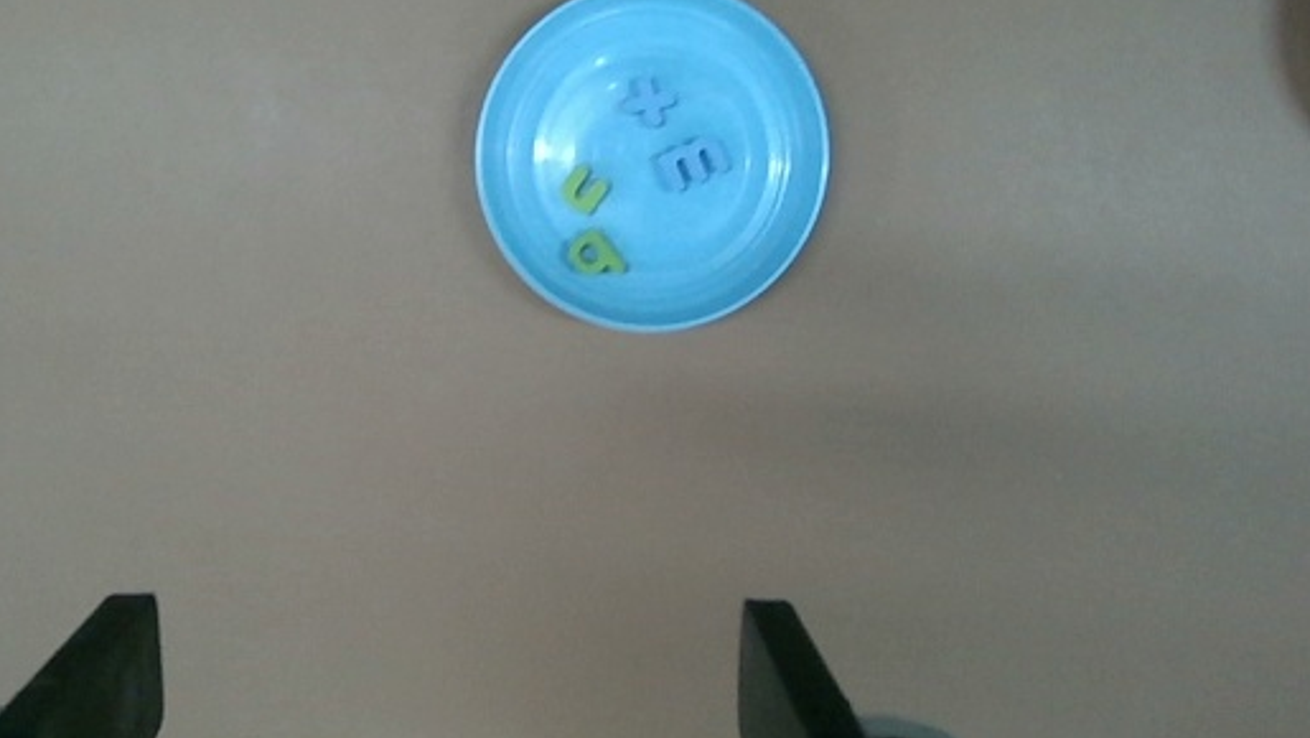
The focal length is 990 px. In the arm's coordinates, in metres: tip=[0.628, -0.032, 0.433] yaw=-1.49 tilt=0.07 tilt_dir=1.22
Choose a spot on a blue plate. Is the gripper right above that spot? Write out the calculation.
Blue plate: pixel (652, 151)
Spot straight below the gripper: (543, 343)
Offset right in the image ≈ 0.066 m
Offset up in the image ≈ 0.114 m
Image right, in the arm's axes = (cos(yaw), sin(yaw)) = (cos(-1.49), sin(-1.49)) = (0.081, -0.997)
Image up, in the arm's axes = (-sin(yaw), cos(yaw)) = (0.997, 0.081)
Move = offset right × image right + offset up × image up = 0.066 × (0.081, -0.997) + 0.114 × (0.997, 0.081) = (0.119, -0.057) m
New position = tip + move = (0.628, -0.032) + (0.119, -0.057) = (0.747, -0.089) m
Distance to move = √(0.119² + (-0.057)²) = 0.132 m
Lined up (within 0.02 m)? 0.132 ≥ 0.02, so no
